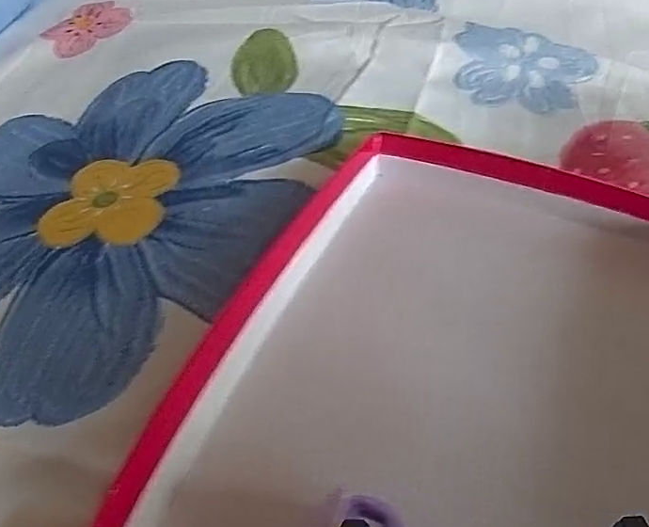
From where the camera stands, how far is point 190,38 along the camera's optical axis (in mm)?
433

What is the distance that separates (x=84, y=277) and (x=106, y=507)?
0.14m

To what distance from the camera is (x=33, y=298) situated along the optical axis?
0.26m

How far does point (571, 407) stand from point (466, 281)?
81mm

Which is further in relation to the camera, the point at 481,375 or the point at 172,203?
the point at 172,203

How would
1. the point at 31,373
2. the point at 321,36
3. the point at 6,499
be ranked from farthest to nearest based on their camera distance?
the point at 321,36 > the point at 31,373 > the point at 6,499

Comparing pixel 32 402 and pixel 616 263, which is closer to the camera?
pixel 32 402

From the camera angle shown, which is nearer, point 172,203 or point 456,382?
point 456,382

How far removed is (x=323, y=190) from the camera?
28.3cm

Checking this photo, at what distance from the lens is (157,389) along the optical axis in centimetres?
22.2

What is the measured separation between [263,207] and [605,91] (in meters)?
0.28

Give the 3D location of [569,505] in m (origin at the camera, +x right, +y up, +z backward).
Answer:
(0.083, -0.084, -0.176)

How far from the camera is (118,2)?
1.552ft

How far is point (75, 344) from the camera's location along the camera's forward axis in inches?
9.54

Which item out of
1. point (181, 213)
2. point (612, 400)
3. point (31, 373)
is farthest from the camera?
point (181, 213)

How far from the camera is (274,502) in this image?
0.609 feet

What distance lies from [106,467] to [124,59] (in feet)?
1.09

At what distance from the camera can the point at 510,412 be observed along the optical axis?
0.21 meters

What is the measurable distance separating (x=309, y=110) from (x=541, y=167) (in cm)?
15.3

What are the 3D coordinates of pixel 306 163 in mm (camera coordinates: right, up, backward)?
(-12, 57, -329)

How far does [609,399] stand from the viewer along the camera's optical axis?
0.21 metres

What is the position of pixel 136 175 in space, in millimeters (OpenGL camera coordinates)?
(-112, 54, -328)

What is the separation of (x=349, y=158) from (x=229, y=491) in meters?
0.18
